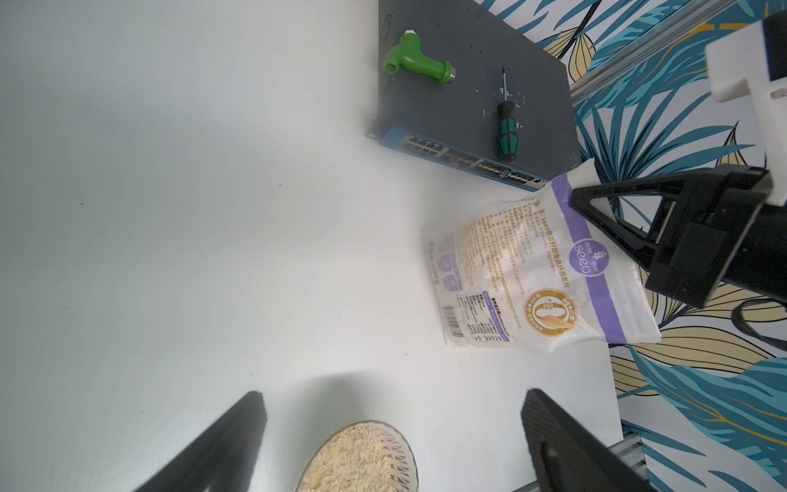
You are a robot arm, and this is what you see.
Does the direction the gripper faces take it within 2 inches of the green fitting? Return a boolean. false
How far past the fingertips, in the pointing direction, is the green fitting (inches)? about 13.8 inches
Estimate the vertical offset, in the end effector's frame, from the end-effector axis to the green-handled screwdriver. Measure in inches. 1.4 inches up
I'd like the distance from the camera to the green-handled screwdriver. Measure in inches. about 16.3 inches
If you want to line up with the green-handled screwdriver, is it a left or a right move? right
